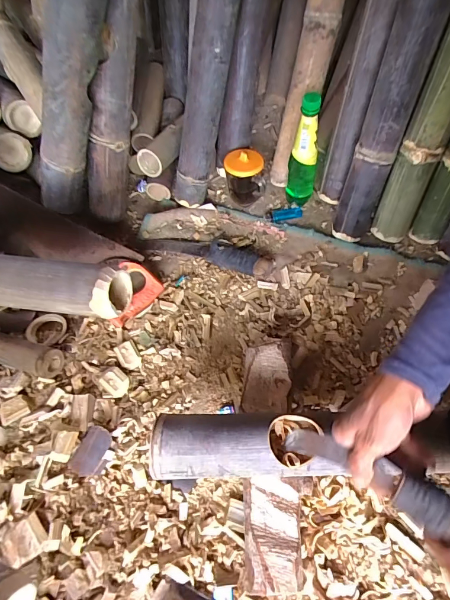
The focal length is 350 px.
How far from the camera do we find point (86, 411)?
57.1cm

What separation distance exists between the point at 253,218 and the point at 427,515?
0.605 metres

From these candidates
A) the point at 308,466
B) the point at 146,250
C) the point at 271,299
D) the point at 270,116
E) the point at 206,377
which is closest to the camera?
the point at 308,466

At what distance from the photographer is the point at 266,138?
36.05 inches

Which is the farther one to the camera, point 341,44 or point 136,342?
point 341,44

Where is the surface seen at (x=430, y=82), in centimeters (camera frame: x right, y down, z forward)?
(30.3, -31.6, 52.4)

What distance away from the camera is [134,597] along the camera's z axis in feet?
1.439

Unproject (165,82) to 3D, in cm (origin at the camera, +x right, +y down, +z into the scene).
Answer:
(-13.8, -51.4, 88.9)

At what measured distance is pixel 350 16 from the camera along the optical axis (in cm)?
75.1

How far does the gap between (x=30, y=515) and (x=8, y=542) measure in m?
0.040

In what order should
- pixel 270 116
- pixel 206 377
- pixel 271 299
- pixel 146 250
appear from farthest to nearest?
1. pixel 270 116
2. pixel 146 250
3. pixel 271 299
4. pixel 206 377

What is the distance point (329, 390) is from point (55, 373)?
1.515 feet

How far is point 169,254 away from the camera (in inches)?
28.75

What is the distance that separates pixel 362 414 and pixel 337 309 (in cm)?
31.7

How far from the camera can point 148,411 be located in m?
0.567

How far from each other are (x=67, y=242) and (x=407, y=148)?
2.029 feet

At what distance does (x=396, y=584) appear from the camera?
1.358 ft

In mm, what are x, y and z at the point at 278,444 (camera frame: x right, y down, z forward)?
(73, 194, 460)

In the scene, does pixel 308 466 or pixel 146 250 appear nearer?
pixel 308 466

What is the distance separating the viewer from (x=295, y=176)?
27.59 inches

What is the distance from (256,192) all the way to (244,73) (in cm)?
20.7

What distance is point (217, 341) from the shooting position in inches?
24.71
